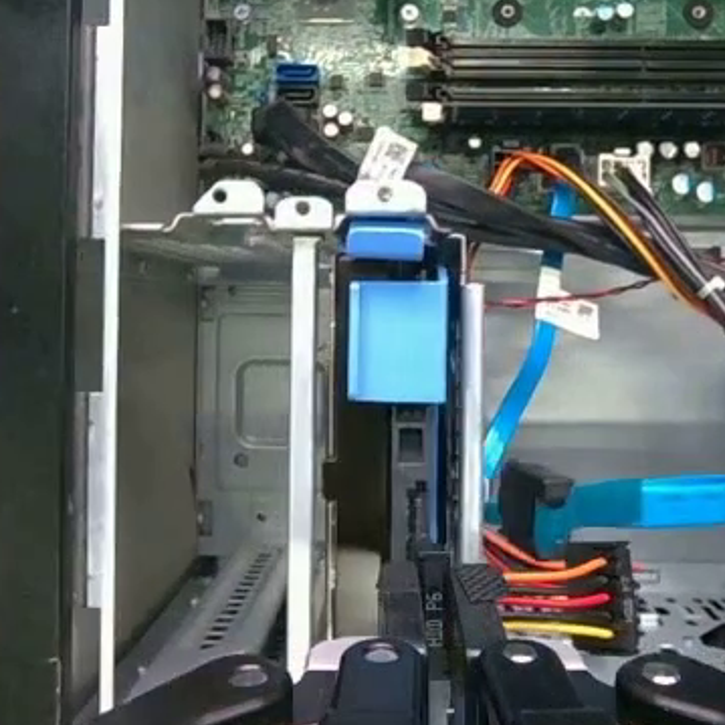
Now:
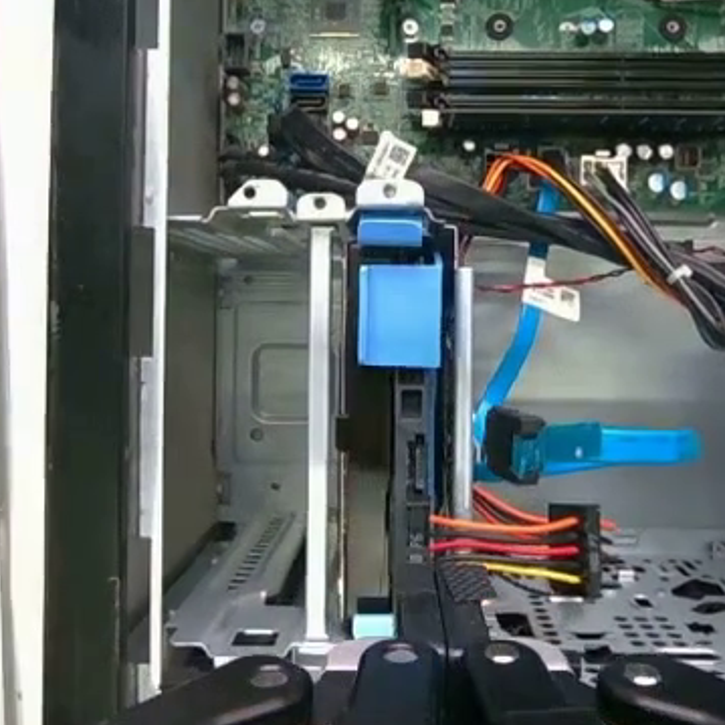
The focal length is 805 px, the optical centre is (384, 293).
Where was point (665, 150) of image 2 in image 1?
[691, 148]
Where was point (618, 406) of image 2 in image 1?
[642, 431]
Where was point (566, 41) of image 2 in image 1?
[581, 28]
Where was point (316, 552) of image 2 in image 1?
[298, 619]
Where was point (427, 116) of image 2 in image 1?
[428, 110]
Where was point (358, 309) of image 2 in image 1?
[348, 334]
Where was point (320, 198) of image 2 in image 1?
[303, 203]
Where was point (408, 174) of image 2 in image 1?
[408, 175]
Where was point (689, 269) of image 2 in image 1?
[722, 281]
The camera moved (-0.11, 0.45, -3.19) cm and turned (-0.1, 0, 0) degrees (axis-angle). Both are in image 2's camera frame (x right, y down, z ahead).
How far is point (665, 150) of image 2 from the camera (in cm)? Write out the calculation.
In image 1: (691, 148)
Lens distortion: small
Corrected for the turn = (691, 148) rotated by (0.1, 0, 0) degrees = (691, 147)
Shift in x = 691 - 665 = 26 px
Pixels from centre = 691 - 384 = 307 px
Depth = (focal length · move right - pixels from centre · move ahead) / shift = (805 · (-0.11) - 307 · (-3.19)) / 26 = (-88.55 - (-979.33)) / 26 = 890.78 / 26 = 34.3 cm
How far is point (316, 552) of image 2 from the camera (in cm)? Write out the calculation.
In image 1: (298, 619)
Lens distortion: small
Corrected for the turn = (298, 619) rotated by (0.1, 0, 0) degrees = (298, 617)
Shift in y = 617 - 552 = 65 px
Pixels from centre = 617 - 293 = 324 px
Depth = (focal length · move down - pixels from centre · move ahead) / shift = (805 · 0.45 - 324 · (-3.19)) / 65 = (362.25 - (-1033.56)) / 65 = 1395.81 / 65 = 21.5 cm
